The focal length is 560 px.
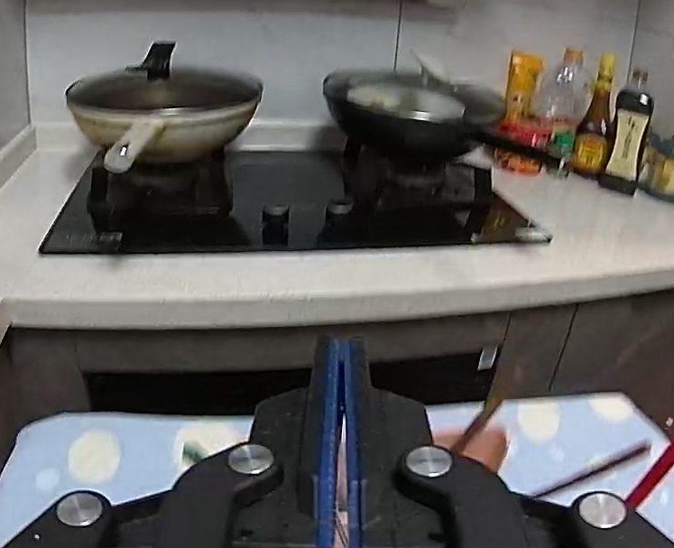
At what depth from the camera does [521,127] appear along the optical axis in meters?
1.080

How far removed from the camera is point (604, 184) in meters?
1.085

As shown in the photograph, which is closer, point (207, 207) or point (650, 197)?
point (207, 207)

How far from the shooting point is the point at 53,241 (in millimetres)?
694

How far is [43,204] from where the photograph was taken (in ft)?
2.650

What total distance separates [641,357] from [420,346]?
0.468 meters

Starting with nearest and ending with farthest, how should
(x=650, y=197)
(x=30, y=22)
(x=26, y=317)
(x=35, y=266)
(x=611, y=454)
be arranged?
(x=611, y=454), (x=26, y=317), (x=35, y=266), (x=30, y=22), (x=650, y=197)

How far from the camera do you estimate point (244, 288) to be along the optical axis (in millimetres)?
660

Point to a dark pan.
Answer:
(405, 112)

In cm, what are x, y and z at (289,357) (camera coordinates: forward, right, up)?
(71.2, -6.1, -10.8)

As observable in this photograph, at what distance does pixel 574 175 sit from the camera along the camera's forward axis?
1.153 meters

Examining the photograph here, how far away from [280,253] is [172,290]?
0.164 m

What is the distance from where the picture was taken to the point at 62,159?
0.995 m

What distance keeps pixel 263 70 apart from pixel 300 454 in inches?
43.22

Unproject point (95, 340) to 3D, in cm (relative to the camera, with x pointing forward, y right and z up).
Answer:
(64.5, -30.0, -8.9)

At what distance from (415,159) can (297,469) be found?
2.759 ft

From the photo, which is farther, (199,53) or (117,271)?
(199,53)

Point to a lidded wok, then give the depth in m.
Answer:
(161, 112), 0.709 m

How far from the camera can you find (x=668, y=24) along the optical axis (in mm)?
1068
